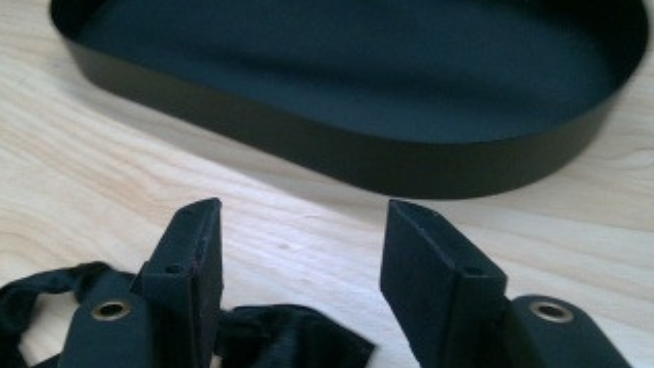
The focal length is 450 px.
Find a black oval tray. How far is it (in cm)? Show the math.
Position in the image: (422, 83)
Endpoints: (97, 85), (622, 85)
Size in the image = 622 - 97 = 525 px
True size ≈ 23.8 cm
Distance from the camera = focal length * true size / size in the image = 450 * 23.8 / 525 = 20.4 cm
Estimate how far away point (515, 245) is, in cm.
15.1
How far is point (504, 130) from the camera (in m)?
0.177
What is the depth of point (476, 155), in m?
0.144
